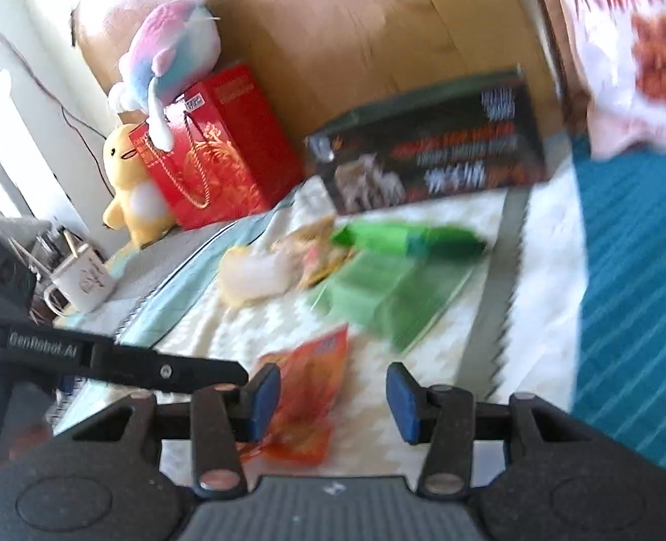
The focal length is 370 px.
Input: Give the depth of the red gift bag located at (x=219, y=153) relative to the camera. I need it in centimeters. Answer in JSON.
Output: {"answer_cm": 46.2}
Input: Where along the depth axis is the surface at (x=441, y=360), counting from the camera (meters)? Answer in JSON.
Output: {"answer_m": 0.170}
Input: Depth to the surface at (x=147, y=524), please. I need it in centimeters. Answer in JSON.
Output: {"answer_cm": 4.0}
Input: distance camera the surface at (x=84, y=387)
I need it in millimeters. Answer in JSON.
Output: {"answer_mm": 311}
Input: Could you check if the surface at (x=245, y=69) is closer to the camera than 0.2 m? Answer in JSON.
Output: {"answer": false}
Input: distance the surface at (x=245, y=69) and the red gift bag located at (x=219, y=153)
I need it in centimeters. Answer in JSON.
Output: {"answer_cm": 12.7}
